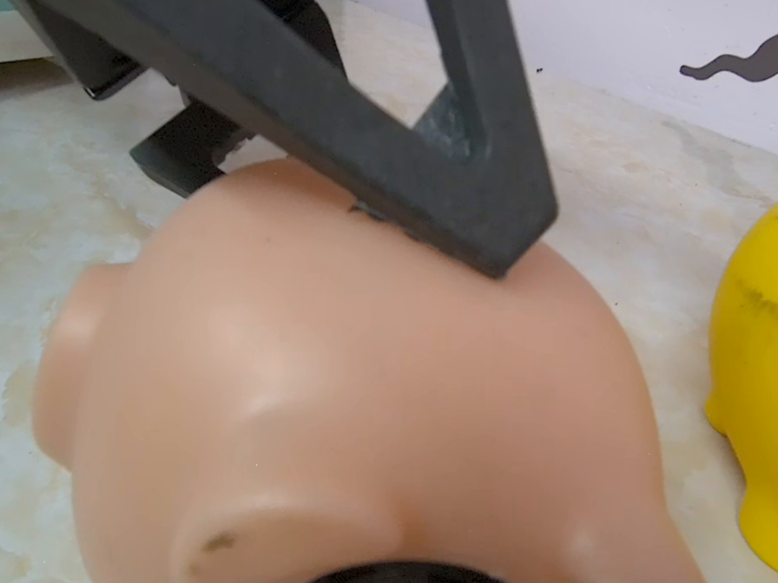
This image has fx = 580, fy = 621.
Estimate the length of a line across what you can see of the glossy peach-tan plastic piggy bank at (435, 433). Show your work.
Physical size ~ 9.2 cm
Opposite edges: (80, 542), (642, 371)
Size in pixels = sqrt((642 - 80)**2 + (542 - 371)**2) = 587 px
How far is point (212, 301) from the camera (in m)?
0.082
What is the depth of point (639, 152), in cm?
42.2
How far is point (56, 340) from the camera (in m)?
0.095
